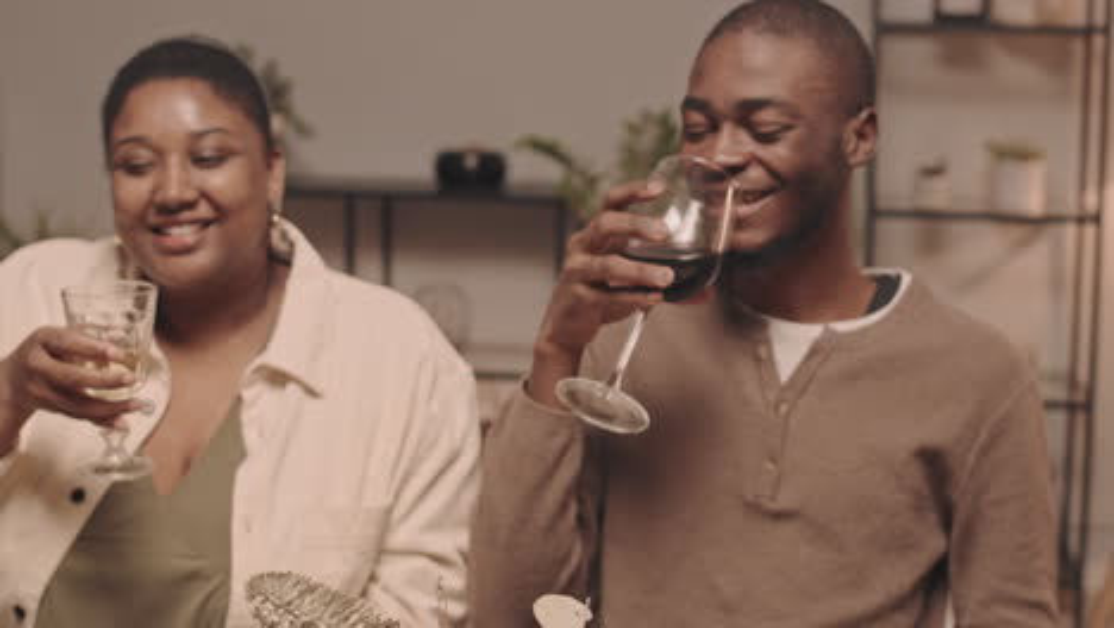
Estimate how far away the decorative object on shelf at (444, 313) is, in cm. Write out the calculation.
Edges: (418, 287), (467, 344)
True size ≈ 23.3 cm
Size in the image = sqrt((467 - 418)^2 + (344 - 287)^2) = 75 px
Focal length ≈ 1250 px
Depth = focal length * true size / size in the image = 1250 * 23.3 / 75 = 388.3 cm
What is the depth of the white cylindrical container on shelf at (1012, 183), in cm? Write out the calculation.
Edges: (1016, 141), (1016, 214)
True size ≈ 20.9 cm
Size in the image = 214 - 141 = 73 px
Depth = focal length * true size / size in the image = 1250 * 20.9 / 73 = 357.9 cm
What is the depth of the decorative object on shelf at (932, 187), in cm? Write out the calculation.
Edges: (934, 158), (934, 210)
True size ≈ 14.8 cm
Size in the image = 210 - 158 = 52 px
Depth = focal length * true size / size in the image = 1250 * 14.8 / 52 = 355.8 cm
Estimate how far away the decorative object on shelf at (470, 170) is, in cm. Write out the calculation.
Edges: (434, 170), (507, 170)
True size ≈ 21.1 cm
Size in the image = 507 - 434 = 73 px
Depth = focal length * true size / size in the image = 1250 * 21.1 / 73 = 361.3 cm
